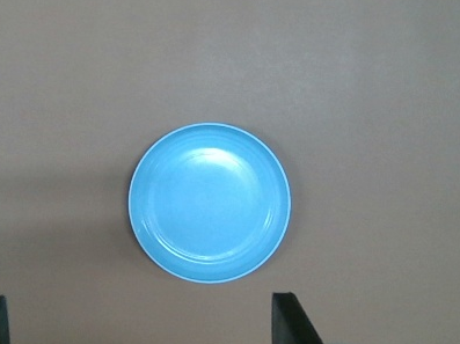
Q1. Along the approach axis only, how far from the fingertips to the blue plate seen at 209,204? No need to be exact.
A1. ~0.40 meters.

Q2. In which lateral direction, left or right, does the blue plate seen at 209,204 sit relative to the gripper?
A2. Right.

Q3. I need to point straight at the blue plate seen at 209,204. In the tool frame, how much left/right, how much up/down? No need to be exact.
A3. 0.06 meters to the right, 0.07 meters down.

